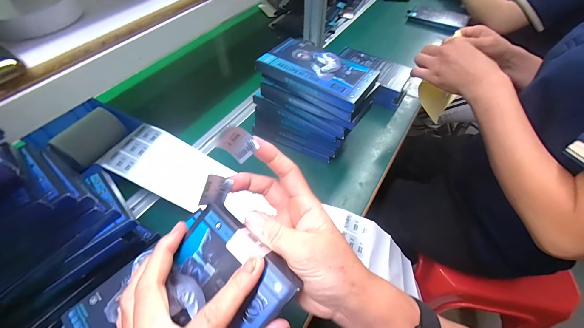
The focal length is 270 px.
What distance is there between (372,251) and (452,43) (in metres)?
0.33

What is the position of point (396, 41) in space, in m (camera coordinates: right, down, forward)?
(0.284, -0.335, 0.725)

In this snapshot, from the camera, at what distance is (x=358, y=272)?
0.680 ft

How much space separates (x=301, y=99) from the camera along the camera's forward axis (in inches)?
16.03

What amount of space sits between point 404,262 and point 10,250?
49.6cm

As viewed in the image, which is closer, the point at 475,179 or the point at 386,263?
the point at 386,263

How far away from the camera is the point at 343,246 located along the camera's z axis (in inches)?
8.19

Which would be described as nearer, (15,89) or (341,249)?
(341,249)

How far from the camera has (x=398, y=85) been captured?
54.1 cm

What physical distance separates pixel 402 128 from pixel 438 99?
82mm

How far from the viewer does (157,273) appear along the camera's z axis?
0.618 feet

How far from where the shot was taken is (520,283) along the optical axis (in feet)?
1.92

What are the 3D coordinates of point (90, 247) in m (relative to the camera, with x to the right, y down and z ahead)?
(-0.207, 0.086, 0.274)

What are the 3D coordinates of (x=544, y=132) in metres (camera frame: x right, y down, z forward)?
(0.350, -0.044, 0.370)

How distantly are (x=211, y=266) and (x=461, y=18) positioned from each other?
93.6 cm

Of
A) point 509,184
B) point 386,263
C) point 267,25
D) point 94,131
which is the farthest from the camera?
point 267,25

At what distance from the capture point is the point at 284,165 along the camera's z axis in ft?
0.76

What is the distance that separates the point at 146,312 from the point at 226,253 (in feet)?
0.20

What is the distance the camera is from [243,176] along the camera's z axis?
0.798 feet

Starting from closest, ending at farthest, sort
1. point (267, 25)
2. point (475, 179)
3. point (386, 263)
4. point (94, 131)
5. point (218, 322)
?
point (218, 322) → point (386, 263) → point (94, 131) → point (475, 179) → point (267, 25)

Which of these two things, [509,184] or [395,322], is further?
[509,184]

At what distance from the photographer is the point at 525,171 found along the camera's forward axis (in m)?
0.33

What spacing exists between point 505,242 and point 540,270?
90 millimetres
